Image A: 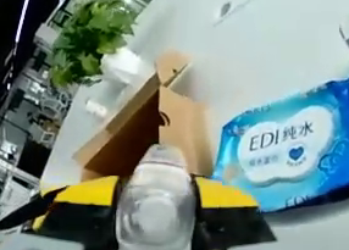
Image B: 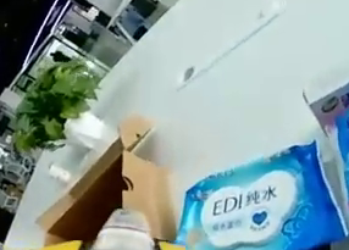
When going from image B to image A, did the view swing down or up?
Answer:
down
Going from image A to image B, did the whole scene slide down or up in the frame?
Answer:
down
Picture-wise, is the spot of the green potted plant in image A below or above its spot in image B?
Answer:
above
